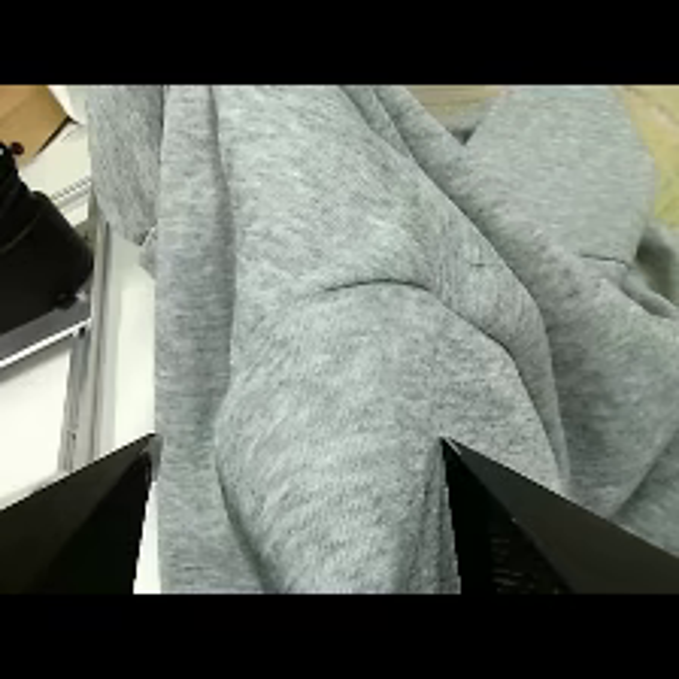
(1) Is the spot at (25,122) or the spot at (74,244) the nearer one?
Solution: The spot at (74,244).
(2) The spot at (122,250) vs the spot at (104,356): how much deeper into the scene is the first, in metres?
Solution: 0.120 metres.
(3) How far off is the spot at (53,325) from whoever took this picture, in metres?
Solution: 0.620 metres.
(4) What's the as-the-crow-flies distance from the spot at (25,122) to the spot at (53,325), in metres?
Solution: 0.553 metres.
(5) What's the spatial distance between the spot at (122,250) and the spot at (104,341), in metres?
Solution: 0.144 metres.
